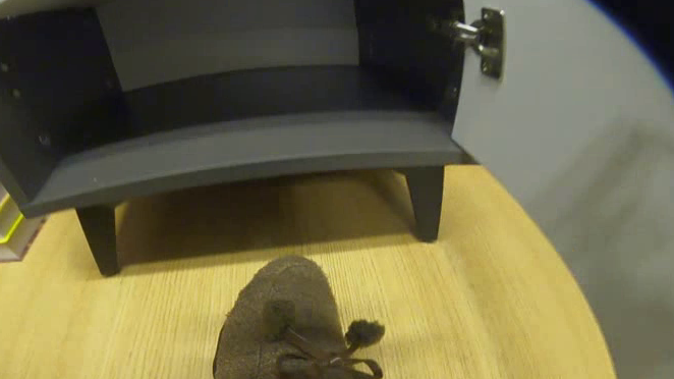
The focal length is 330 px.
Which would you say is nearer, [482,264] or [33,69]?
[33,69]

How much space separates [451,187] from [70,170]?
0.376m

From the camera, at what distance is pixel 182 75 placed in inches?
14.50

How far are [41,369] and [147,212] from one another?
0.216 metres

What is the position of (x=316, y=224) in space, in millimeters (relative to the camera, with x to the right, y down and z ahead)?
(-19, 37, 311)

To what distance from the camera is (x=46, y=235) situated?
0.918 feet

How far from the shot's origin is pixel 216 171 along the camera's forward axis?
0.194 meters

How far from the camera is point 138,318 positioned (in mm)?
210

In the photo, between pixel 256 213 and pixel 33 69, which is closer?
pixel 33 69

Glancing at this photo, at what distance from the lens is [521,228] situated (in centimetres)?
33.7

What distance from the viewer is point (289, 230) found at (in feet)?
0.988

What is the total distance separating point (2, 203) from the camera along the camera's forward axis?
0.746 feet

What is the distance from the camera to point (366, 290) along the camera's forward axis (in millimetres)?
254

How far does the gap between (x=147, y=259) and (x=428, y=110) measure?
300mm

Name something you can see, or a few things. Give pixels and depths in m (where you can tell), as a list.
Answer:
- shoe cabinet (230, 158): 0.201 m
- brown suede shoe (292, 341)

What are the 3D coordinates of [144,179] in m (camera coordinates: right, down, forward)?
(-0.116, -0.012, 0.181)

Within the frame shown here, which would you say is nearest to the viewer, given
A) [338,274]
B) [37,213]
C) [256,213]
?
[37,213]

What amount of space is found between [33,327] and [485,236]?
1.496 feet
